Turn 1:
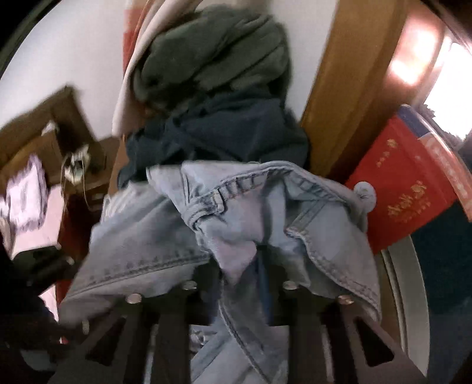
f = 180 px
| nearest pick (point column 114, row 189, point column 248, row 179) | Point column 248, row 179 |
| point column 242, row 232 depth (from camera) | 0.109 m |
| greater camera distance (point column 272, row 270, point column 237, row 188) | Point column 237, row 188 |
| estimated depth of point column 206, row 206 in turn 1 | 0.109 m |
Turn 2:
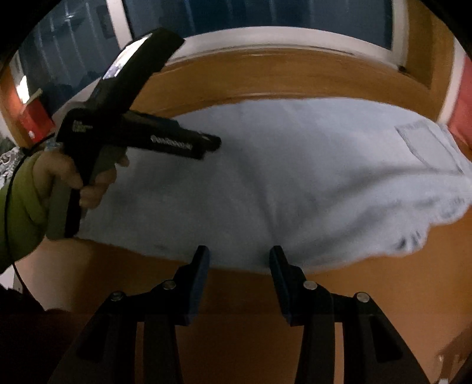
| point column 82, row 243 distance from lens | 0.169 m |
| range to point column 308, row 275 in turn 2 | 0.127 m |
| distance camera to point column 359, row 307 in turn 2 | 0.056 m |
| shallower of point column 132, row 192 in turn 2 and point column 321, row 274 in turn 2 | Point column 321, row 274 in turn 2 |
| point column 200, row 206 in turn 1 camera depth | 0.110 m |
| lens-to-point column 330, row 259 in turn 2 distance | 0.129 m |
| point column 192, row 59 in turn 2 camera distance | 0.261 m |
